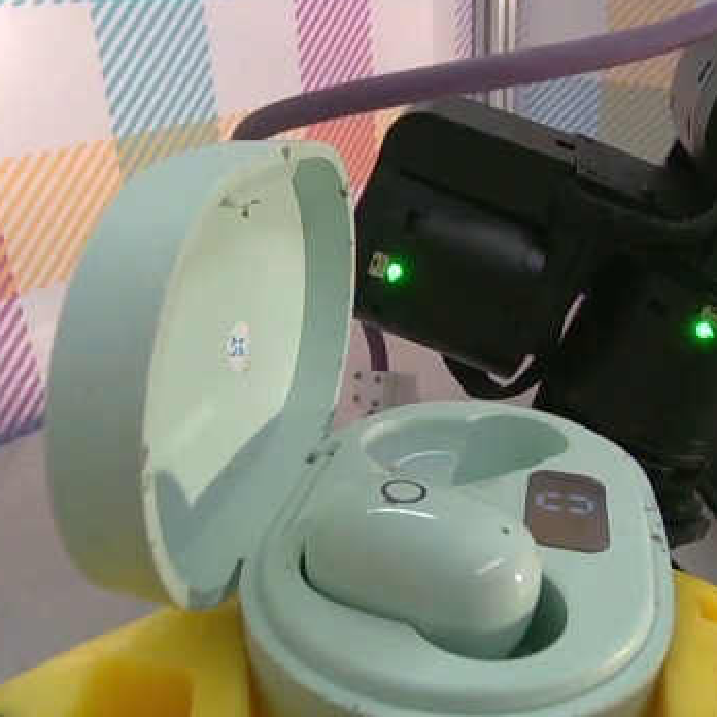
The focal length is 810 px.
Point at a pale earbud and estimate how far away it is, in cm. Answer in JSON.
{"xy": [413, 553], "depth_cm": 6.5}
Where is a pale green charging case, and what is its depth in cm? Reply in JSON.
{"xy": [198, 363], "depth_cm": 8.1}
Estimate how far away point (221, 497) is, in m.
0.08
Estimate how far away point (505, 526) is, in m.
0.07
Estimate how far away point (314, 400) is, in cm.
10.6
